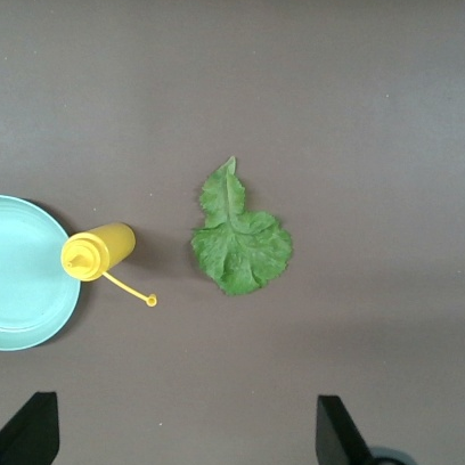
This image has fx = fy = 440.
In the picture, if the yellow squeeze bottle at column 89, row 253 slid a little to the right, would the sideways gap between the yellow squeeze bottle at column 89, row 253 and the green lettuce leaf widen?
a) no
b) yes
a
Someone behind the camera is looking at the green lettuce leaf. Which way should they turn their head to see the yellow squeeze bottle at column 89, row 253, left or right?
a) right
b) left
b
